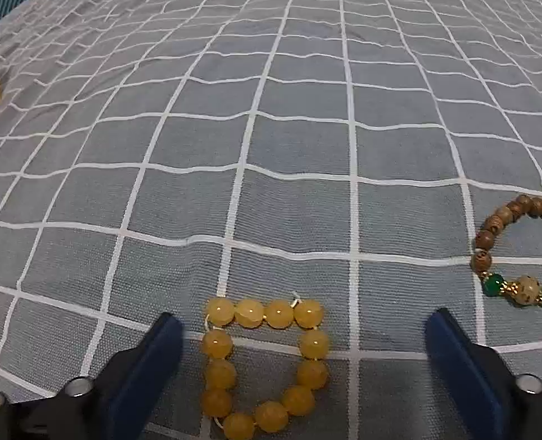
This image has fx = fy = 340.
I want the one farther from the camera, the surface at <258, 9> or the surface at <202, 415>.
the surface at <258, 9>

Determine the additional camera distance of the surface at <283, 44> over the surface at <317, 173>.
About 7.8 cm further away.

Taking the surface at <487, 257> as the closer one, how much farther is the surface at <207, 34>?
It's 14.0 cm farther away.

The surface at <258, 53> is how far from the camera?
The depth is 21.7 cm.

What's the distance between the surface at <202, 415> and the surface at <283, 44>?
Around 23.1 cm, point to point.

